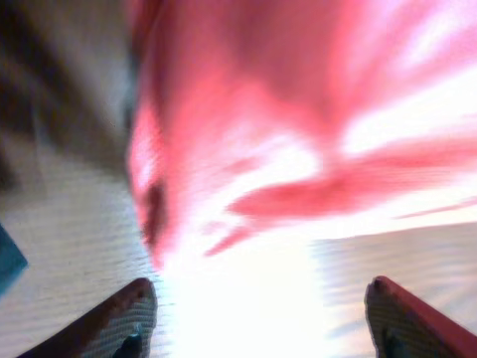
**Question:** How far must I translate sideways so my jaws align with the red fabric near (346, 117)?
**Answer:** Right 0.031 meters.

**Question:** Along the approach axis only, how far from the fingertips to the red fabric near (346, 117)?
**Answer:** ~0.043 meters.

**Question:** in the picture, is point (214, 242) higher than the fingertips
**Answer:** Yes.

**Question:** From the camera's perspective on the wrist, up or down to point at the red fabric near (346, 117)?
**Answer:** Up.

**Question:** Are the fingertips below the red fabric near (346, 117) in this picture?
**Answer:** Yes.

